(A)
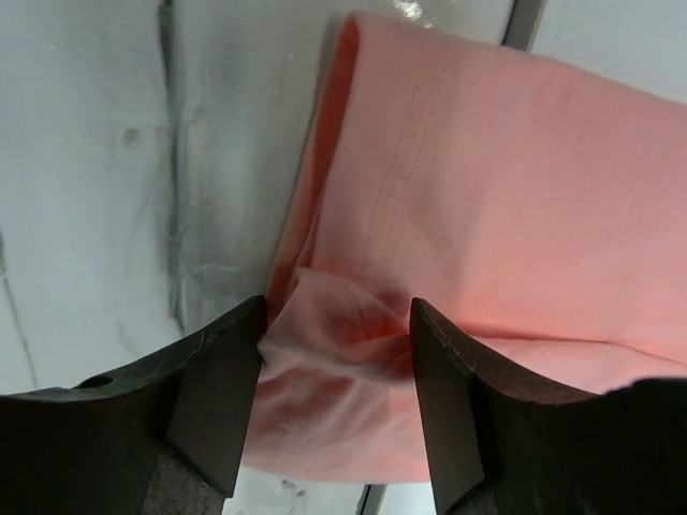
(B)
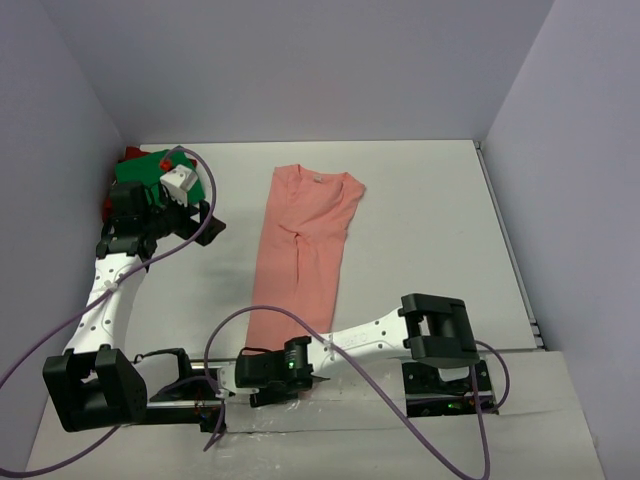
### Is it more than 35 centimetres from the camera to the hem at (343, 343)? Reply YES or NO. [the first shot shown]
NO

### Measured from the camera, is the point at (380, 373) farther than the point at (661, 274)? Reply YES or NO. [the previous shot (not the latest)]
NO

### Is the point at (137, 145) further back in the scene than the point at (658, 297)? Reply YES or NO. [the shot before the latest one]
NO

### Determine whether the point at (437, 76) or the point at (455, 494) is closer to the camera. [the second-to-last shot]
The point at (455, 494)

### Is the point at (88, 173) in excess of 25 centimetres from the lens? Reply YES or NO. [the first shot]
NO

